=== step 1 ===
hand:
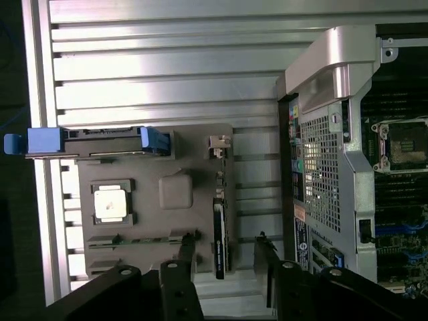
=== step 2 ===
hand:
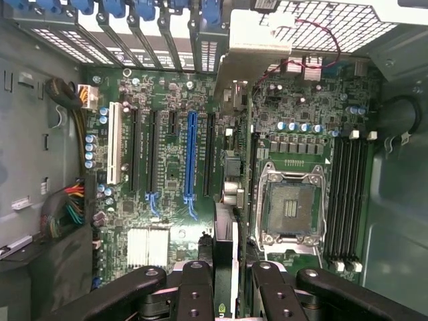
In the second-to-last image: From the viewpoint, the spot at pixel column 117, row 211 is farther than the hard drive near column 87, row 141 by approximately 13.5 centimetres.
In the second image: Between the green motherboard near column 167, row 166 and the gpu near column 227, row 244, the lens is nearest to the gpu.
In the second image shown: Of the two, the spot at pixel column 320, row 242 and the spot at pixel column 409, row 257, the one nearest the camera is the spot at pixel column 409, row 257.
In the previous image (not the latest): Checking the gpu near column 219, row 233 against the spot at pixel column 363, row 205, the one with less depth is the spot at pixel column 363, row 205.
